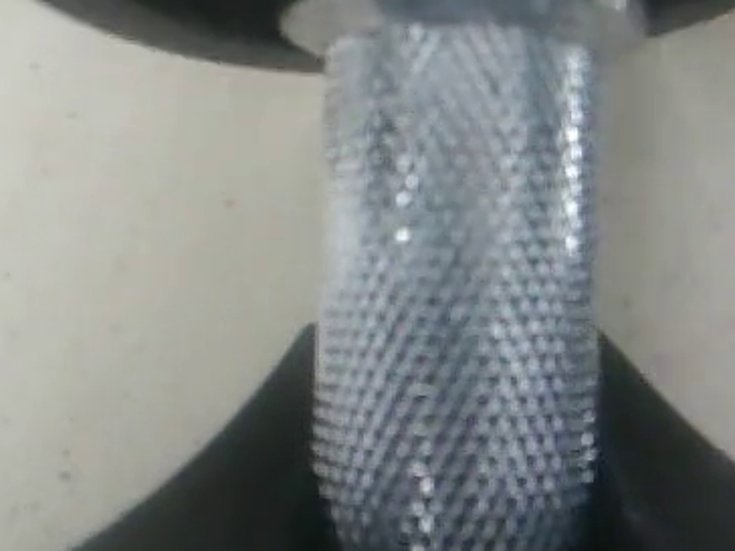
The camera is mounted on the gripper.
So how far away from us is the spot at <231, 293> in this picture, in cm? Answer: 14.8 centimetres
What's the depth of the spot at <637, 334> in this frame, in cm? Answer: 12.9 centimetres
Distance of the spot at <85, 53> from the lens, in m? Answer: 0.158 metres
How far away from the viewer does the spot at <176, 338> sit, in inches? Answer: 5.9 inches
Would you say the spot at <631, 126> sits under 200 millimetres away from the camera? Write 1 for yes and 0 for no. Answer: 1
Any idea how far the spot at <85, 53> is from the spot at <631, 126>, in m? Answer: 0.085 metres
